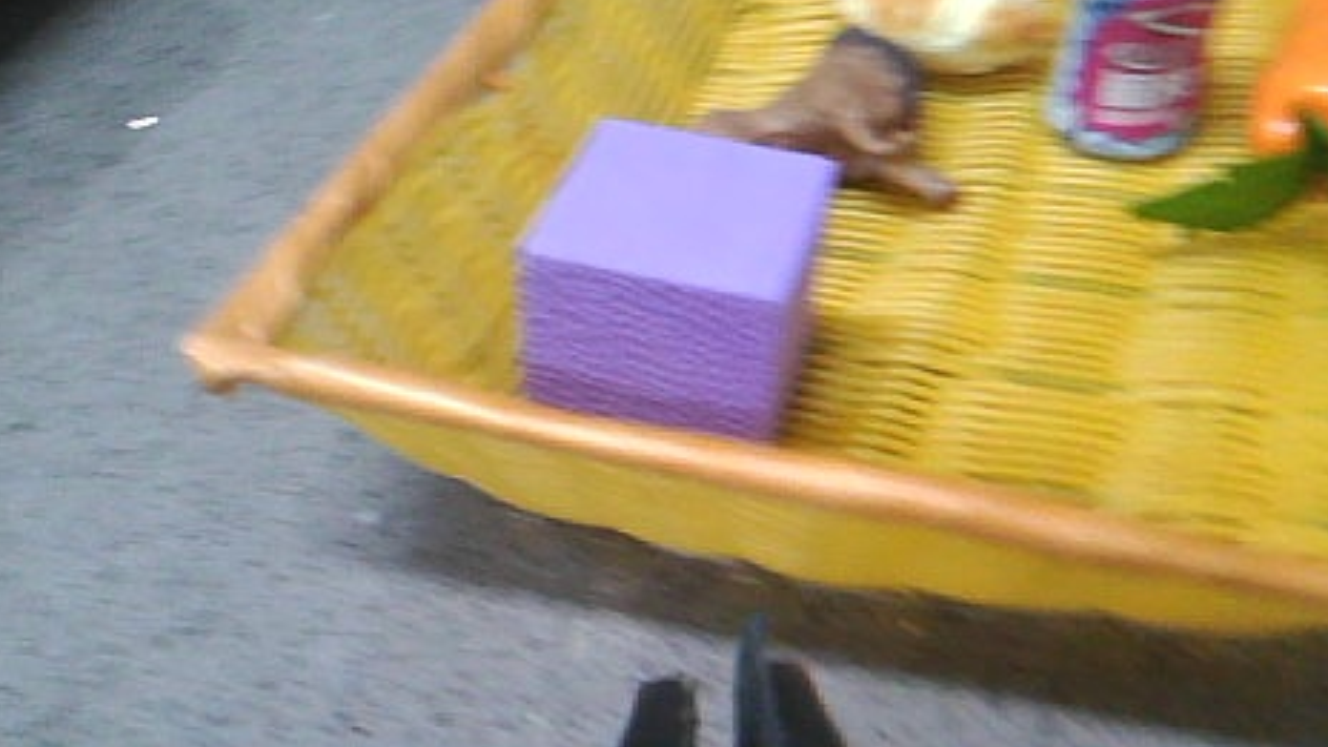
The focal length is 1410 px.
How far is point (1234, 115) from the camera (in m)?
0.463
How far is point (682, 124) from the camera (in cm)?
47.2
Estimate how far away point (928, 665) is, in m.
0.317
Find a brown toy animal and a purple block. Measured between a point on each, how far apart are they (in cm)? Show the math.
Brown toy animal: pixel (854, 107), depth ~ 42.0 cm
Purple block: pixel (668, 250), depth ~ 30.9 cm
Difference across the image ~ 7.6 cm
Depth difference = 42.0 - 30.9 = 11.1 cm
Straight-line distance = sqrt(difference across the image**2 + depth difference**2) = sqrt(7.6**2 + 11.1**2) = 13.5 cm
